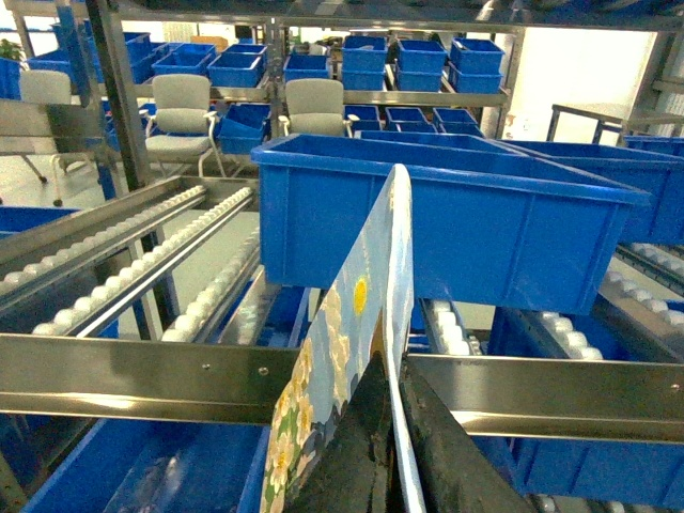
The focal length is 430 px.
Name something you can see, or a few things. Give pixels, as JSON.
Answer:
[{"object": "daisy-printed flower gift bag", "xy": [343, 354]}]

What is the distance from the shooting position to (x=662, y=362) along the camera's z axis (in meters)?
0.484

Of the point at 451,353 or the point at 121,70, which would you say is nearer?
the point at 451,353

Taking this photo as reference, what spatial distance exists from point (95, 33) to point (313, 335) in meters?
1.085

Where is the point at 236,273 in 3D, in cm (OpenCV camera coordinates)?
(-18.4, 1.2, 68.9)

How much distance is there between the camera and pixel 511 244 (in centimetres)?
51.9

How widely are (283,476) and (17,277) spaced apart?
25.73 inches

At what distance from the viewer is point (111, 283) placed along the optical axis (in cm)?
62.5

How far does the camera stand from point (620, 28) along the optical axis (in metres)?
1.029

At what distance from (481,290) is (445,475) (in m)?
0.506

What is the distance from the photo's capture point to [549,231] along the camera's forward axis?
50.9cm

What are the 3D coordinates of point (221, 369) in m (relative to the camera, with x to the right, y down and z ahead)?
(-0.134, 0.107, 0.443)

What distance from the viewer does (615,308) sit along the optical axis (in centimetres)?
59.6

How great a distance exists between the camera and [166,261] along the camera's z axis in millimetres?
757

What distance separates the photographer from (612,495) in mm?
852

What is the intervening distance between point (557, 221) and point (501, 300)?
119 millimetres

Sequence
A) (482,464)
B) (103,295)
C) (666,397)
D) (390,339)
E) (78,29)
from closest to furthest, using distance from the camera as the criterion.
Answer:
(482,464)
(390,339)
(666,397)
(103,295)
(78,29)

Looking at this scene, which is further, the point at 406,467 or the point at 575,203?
the point at 575,203
